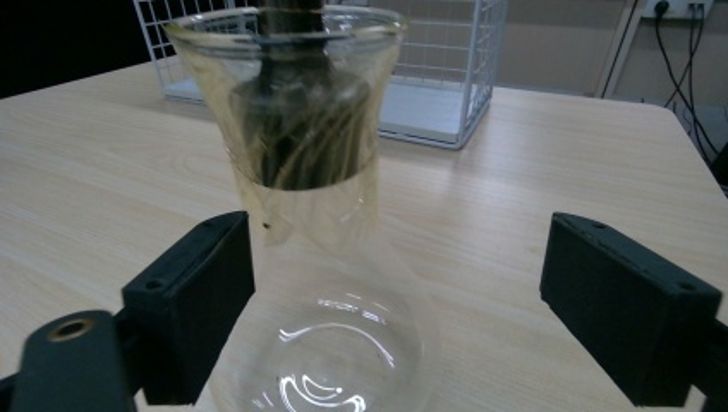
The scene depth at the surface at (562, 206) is 273 mm.
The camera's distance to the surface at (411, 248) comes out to 240 mm.
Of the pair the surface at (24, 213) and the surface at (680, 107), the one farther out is the surface at (680, 107).
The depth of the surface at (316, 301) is 204 mm.
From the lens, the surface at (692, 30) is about 1207 mm away.
